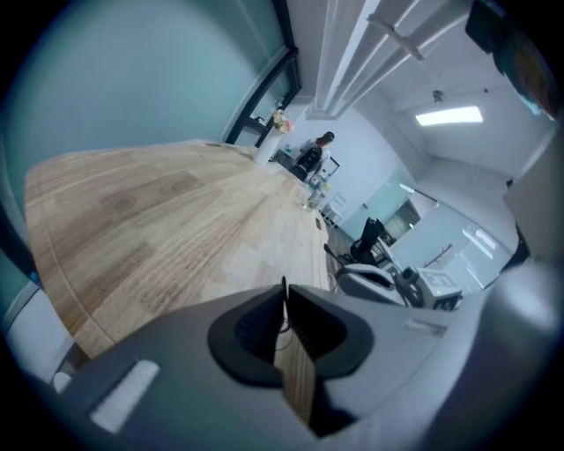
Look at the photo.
[INFO] the spot at pixel 346,259 depth (from camera): 263cm.
[INFO] the spot at pixel 339,181 depth (from camera): 319cm.
[INFO] the spot at pixel 227,177 depth (from camera): 44cm.
